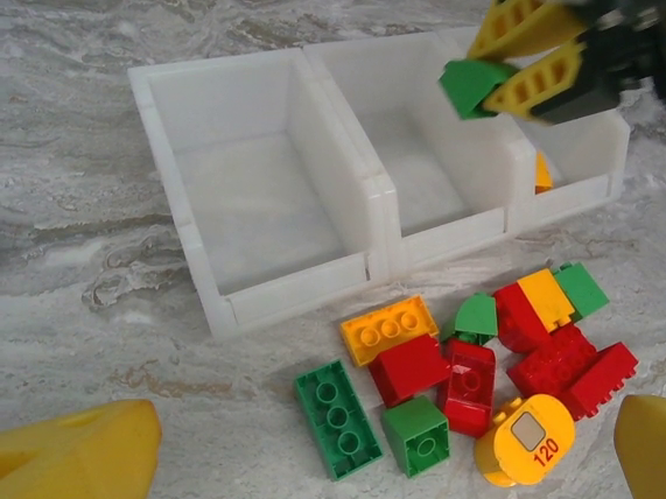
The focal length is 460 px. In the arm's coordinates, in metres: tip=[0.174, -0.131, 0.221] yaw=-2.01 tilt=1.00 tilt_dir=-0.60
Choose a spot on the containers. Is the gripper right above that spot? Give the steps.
Containers: at (268, 287)
Spot straight below the gripper: (302, 489)
Gap right in the picture ≈ -0.032 m
Gap up in the picture ≈ 0.106 m
Picture right, in the arm's axes = (cos(yaw), sin(yaw)) = (cos(-2.01), sin(-2.01)) = (-0.425, -0.905)
Picture up, in the arm's axes = (-sin(yaw), cos(yaw)) = (0.905, -0.425)
Move = gap right · picture right + gap up · picture up = -0.032 · (-0.425, -0.905) + 0.106 · (0.905, -0.425) = (0.110, -0.016) m
Goal = tip + move = (0.174, -0.131) + (0.110, -0.016) = (0.284, -0.147) m
Distance to move = √(0.110² + (-0.016)²) = 0.111 m
Lined up (within 0.02 m)? 0.111 ≥ 0.02, so no
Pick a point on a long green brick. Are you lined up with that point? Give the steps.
Long green brick: at (337, 419)
Spot straight below the gripper: (302, 489)
Gap right in the picture ≈ 0.017 m
Gap up in the picture ≈ 0.038 m
Picture right, in the arm's axes = (cos(yaw), sin(yaw)) = (cos(-2.01), sin(-2.01)) = (-0.425, -0.905)
Picture up, in the arm's axes = (-sin(yaw), cos(yaw)) = (0.905, -0.425)
Move = gap right · picture right + gap up · picture up = 0.017 · (-0.425, -0.905) + 0.038 · (0.905, -0.425) = (0.027, -0.032) m
Goal = tip + move = (0.174, -0.131) + (0.027, -0.032) = (0.201, -0.163) m
Distance to move = √(0.027² + (-0.032)²) = 0.042 m
Lined up (within 0.02 m)? 0.042 ≥ 0.02, so no
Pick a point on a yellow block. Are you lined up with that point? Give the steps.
Yellow block: at (525, 444)
Spot straight below the gripper: (302, 489)
Gap right in the picture ≈ 0.132 m
Gap up in the picture ≈ 0.025 m
Picture right, in the arm's axes = (cos(yaw), sin(yaw)) = (cos(-2.01), sin(-2.01)) = (-0.425, -0.905)
Picture up, in the arm's axes = (-sin(yaw), cos(yaw)) = (0.905, -0.425)
Move = gap right · picture right + gap up · picture up = 0.132 · (-0.425, -0.905) + 0.025 · (0.905, -0.425) = (-0.033, -0.130) m
Goal = tip + move = (0.174, -0.131) + (-0.033, -0.130) = (0.141, -0.261) m
Distance to move = √((-0.033)² + (-0.130)²) = 0.134 m
Lined up (within 0.02 m)? 0.134 ≥ 0.02, so no
